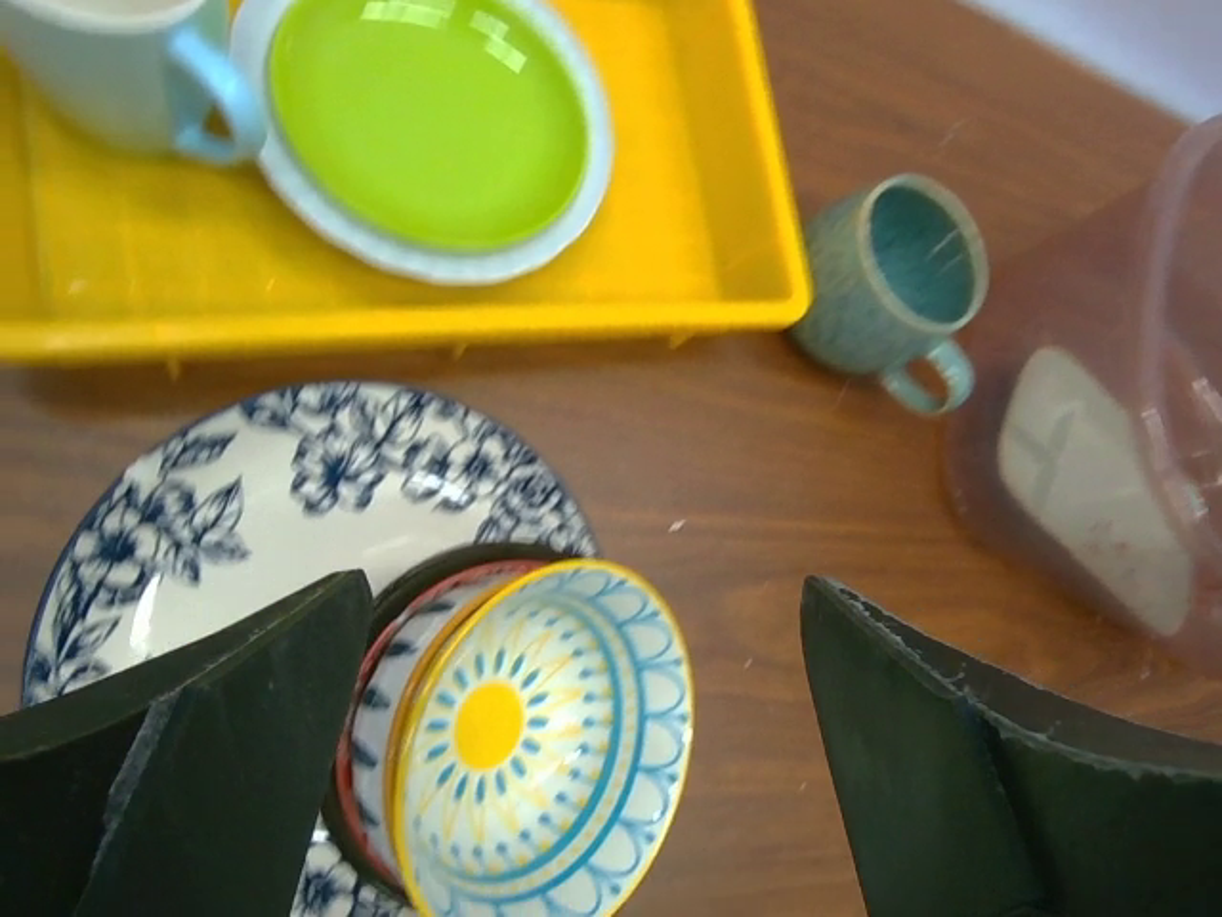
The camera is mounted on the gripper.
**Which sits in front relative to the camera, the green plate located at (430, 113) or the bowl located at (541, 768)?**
The bowl

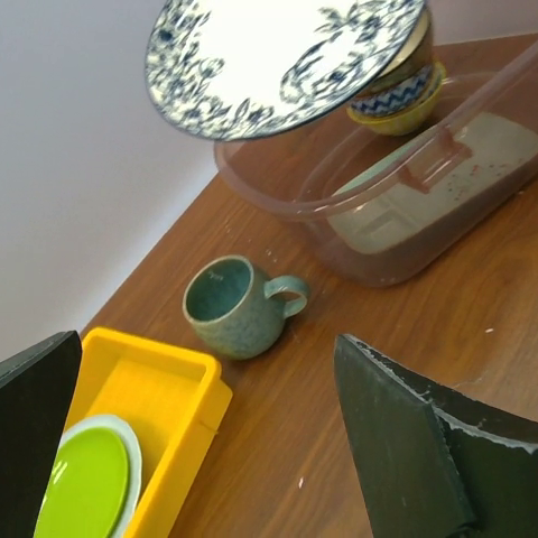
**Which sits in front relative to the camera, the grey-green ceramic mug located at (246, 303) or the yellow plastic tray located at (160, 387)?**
The grey-green ceramic mug

